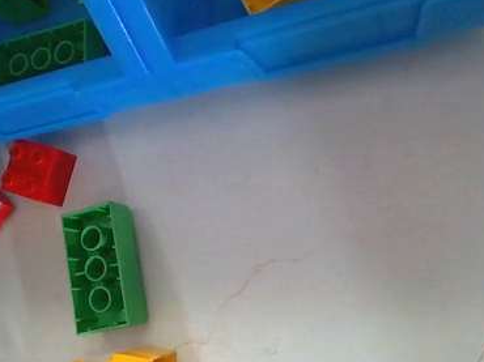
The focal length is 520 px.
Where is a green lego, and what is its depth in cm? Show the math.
Location: (102, 268)
Endpoints: (93, 206), (113, 329)
Apparent size = √((113 - 93)² + (329 - 206)²) = 125 px
Actual size ≈ 6.4 cm
Depth = focal length · actual size / apparent size = 520 · 6.4 / 125 = 26.6 cm
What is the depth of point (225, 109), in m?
0.270
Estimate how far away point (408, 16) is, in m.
0.192
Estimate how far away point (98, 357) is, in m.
0.279
